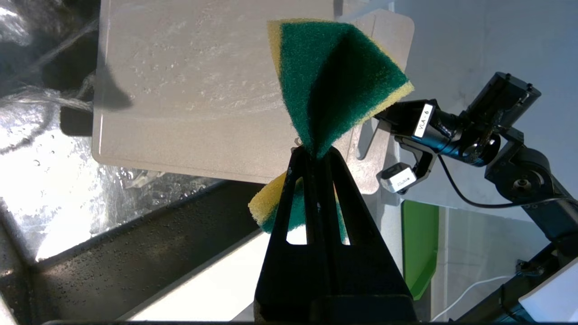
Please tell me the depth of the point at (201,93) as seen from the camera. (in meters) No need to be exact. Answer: That's 0.36 meters.
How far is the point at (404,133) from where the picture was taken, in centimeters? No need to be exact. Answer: 39 centimeters or so.
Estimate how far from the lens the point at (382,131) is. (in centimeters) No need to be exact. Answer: About 42 centimeters.
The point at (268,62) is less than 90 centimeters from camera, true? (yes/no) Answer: Yes
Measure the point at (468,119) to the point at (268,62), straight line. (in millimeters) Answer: About 275 millimeters apart.
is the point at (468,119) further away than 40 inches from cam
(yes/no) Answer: No
